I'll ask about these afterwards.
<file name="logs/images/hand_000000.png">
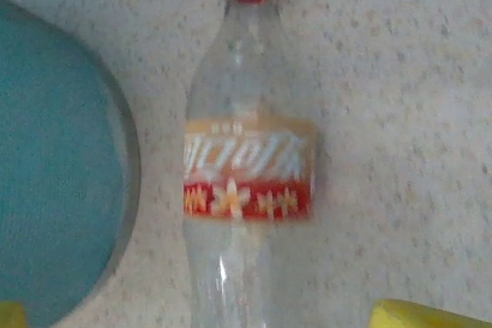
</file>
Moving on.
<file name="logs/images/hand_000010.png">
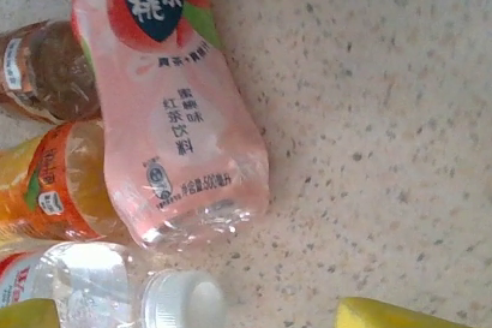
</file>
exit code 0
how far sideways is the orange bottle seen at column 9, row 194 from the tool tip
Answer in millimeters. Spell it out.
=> Left by ninety-two millimetres.
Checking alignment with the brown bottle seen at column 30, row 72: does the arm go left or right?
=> Left.
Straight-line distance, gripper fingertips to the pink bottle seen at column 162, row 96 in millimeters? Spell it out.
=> One hundred eleven millimetres.
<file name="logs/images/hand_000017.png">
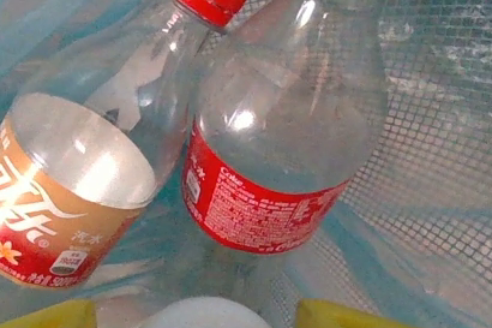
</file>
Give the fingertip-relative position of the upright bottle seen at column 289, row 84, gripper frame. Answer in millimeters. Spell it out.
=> Right by twenty-nine millimetres, then up by twenty-seven millimetres, then forward by sixty-eight millimetres.
